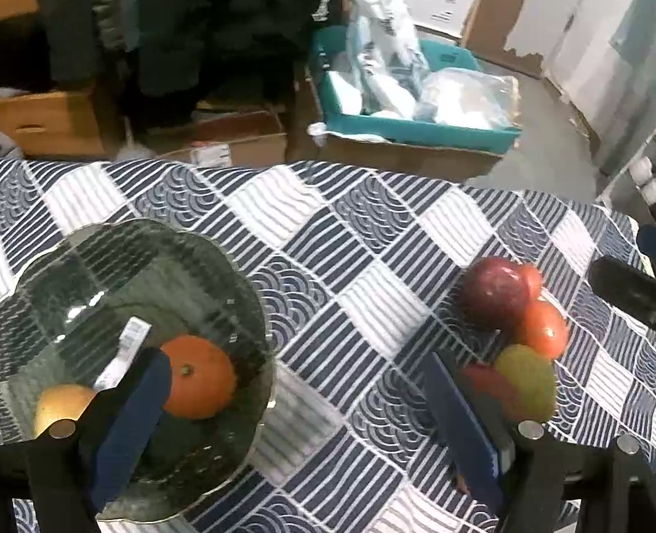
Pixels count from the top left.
Find the real distance, not the image one, between the spot at pixel <438, 511> and the spot at pixel <217, 112>. Answer: 31.7 inches
is the spot at pixel <217, 112> behind the spot at pixel <583, 68> depth-wise
(yes/no) Answer: No
how far away is the spot at pixel <342, 370> from the camera in this shot Answer: 11.6 inches
How far is the spot at pixel <452, 406> from me, looking through this camera? Answer: 3.6 inches
Need depth of the spot at pixel <438, 511> from the camera. Answer: 10.1 inches
If you stretched a string from the spot at pixel <342, 370> straight to the spot at pixel <583, 68>, how long would it be? Answer: 75.9 inches
camera to the spot at pixel <309, 444> distance pls Answer: 10.2 inches
How far back from the lens is the spot at pixel <391, 66>? Answer: 21.3 inches
